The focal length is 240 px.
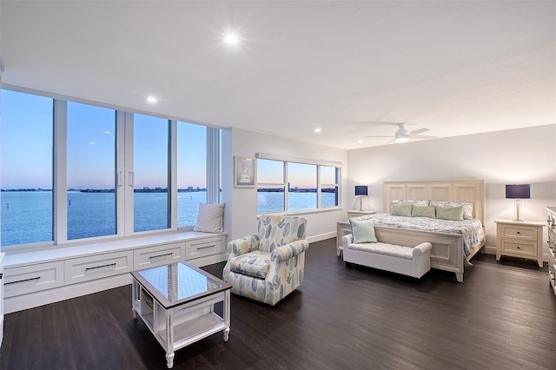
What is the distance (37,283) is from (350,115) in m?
4.59

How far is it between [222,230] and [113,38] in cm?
341

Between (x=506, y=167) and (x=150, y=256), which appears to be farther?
(x=506, y=167)

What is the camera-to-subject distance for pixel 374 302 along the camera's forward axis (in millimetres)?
2885

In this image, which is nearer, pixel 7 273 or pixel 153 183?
pixel 7 273

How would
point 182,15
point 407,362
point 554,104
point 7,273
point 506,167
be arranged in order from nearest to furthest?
point 182,15
point 407,362
point 7,273
point 554,104
point 506,167

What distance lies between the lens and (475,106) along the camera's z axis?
3377 millimetres

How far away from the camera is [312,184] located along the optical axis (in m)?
6.34

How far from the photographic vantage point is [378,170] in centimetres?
665

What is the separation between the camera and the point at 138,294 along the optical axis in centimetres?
271

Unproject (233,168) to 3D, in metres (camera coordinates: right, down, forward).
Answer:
(-0.84, -0.32, 4.55)

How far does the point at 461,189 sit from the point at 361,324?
4.40m

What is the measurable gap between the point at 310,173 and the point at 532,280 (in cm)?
431

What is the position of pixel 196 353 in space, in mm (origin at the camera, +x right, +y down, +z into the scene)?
(-670, 1394, 2012)

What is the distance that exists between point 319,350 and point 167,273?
1.70 metres

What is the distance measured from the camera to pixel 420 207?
522cm

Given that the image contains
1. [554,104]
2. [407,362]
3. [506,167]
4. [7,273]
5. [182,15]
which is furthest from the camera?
[506,167]

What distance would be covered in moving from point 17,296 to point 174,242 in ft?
5.69

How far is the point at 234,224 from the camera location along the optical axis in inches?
180

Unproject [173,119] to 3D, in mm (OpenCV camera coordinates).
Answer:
(-1792, -1122, 4172)

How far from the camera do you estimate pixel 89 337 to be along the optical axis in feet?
7.31

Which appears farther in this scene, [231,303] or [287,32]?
[231,303]

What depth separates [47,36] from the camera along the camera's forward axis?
5.95 ft
